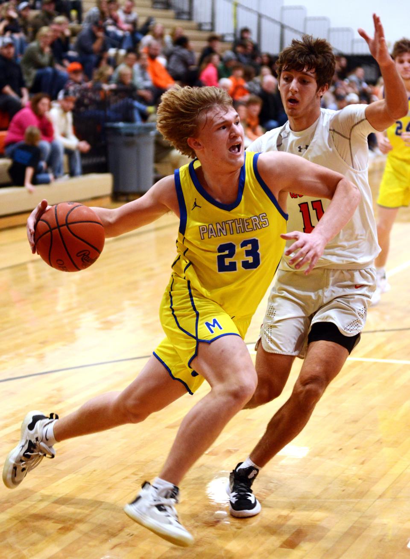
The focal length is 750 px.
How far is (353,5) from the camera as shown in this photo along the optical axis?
2470 cm

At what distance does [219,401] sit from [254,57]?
18304 mm

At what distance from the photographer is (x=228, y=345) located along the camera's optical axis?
2785 millimetres

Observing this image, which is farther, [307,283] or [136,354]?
[136,354]

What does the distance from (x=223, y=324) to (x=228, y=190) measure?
0.54 m

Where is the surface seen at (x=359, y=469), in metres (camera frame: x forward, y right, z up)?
(3.48, 0.71, -0.88)

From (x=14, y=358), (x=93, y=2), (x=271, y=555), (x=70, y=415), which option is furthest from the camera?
(x=93, y=2)

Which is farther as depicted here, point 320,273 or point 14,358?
point 14,358

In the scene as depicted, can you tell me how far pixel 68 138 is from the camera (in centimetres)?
1152

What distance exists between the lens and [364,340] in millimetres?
5566

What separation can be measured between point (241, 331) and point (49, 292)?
4298 millimetres

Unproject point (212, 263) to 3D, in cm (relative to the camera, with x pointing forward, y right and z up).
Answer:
(300, 3, 7)

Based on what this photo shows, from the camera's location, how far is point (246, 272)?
9.82ft

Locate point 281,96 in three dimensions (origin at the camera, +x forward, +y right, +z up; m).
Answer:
(3.48, 0.35, 0.84)

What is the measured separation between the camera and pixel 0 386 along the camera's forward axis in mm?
4695

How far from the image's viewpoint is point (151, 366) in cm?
301

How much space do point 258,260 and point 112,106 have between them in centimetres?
1006

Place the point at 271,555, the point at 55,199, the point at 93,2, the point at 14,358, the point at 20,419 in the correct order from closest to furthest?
1. the point at 271,555
2. the point at 20,419
3. the point at 14,358
4. the point at 55,199
5. the point at 93,2

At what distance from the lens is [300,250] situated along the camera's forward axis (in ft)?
8.78

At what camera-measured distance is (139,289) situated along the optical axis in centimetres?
706

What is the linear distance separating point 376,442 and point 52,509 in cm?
162

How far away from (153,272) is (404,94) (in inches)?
189

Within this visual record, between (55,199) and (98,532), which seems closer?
(98,532)
